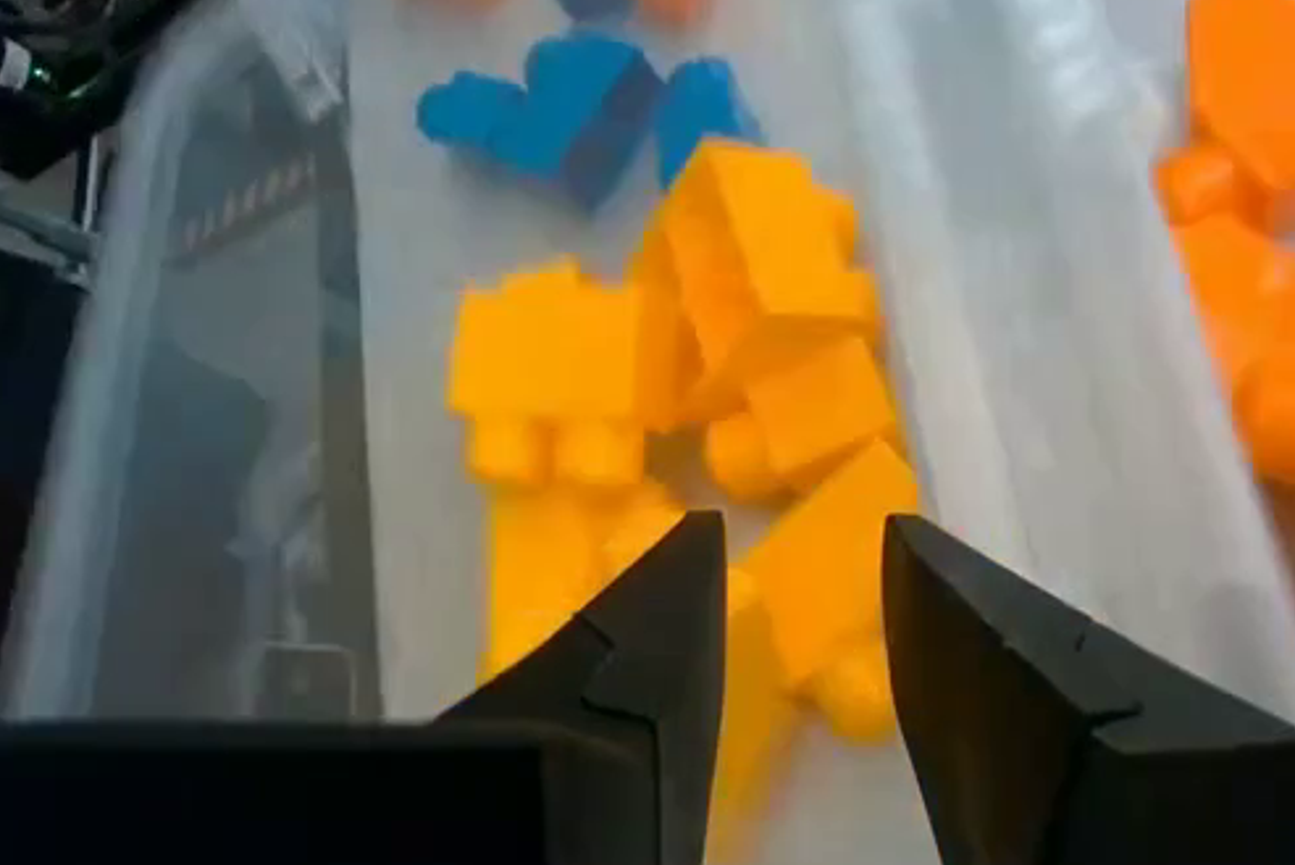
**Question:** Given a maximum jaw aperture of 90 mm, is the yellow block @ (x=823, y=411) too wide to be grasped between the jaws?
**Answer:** No.

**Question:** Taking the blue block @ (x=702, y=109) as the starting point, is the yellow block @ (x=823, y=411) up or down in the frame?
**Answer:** Down.

